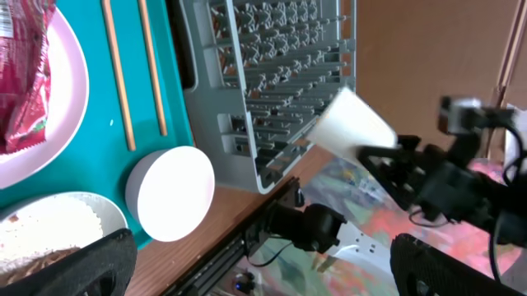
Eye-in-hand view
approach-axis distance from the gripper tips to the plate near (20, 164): 13 cm
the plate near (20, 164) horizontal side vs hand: left
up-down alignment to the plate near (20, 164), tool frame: down by 4 cm
